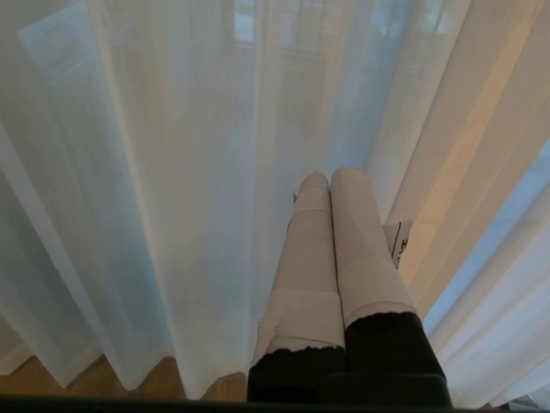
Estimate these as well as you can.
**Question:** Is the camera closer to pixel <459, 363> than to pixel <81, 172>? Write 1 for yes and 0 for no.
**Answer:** 0

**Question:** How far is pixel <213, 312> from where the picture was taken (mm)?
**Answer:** 848 mm

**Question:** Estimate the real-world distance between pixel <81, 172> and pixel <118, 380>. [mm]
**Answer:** 686 mm

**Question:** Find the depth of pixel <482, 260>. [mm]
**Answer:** 654 mm

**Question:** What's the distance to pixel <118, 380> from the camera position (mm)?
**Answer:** 1064 mm

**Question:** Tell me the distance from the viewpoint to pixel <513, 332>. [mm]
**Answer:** 758 mm

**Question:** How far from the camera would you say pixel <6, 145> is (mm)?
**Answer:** 613 mm

